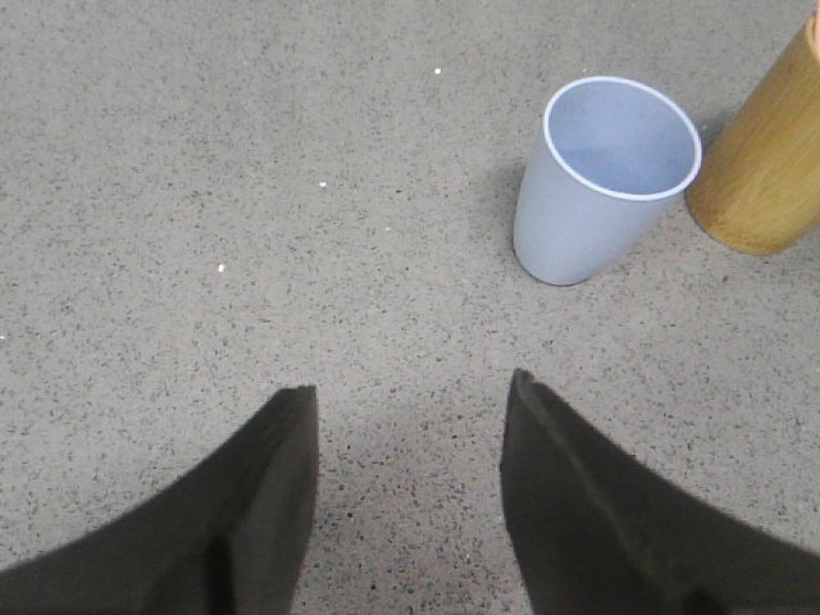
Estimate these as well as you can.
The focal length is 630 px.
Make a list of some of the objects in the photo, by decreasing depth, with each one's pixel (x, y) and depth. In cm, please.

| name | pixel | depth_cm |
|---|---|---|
| brown cylindrical container | [756, 190] | 37.1 |
| light blue cup | [610, 155] | 36.0 |

